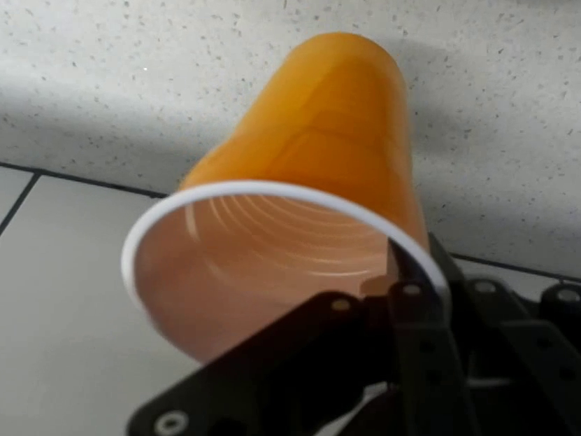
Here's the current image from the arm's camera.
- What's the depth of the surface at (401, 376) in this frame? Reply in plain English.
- From the viewpoint of this photo, the surface at (401, 376) is 8.5 centimetres away.
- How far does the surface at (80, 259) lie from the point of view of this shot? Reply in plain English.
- The camera is separated from the surface at (80, 259) by 34.6 centimetres.
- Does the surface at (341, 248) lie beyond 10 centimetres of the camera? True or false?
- True.
